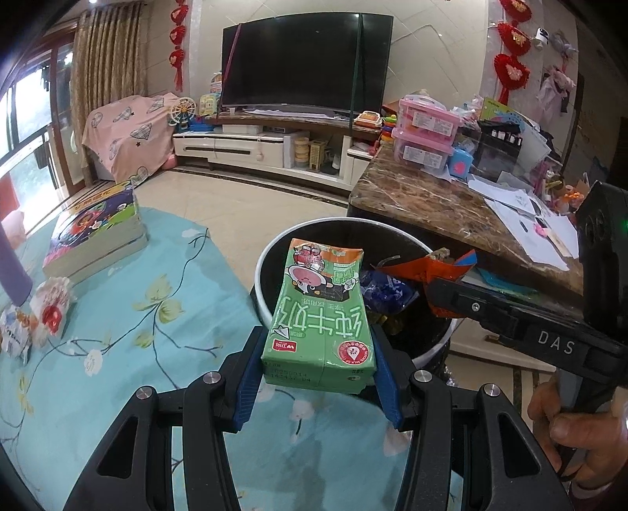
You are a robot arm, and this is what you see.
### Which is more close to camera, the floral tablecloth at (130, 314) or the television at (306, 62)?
The floral tablecloth

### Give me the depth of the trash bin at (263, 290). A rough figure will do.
244 mm

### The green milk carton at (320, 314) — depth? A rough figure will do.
113 mm

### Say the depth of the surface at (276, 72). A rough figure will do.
1190 mm

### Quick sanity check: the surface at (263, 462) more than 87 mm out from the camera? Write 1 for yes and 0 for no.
1

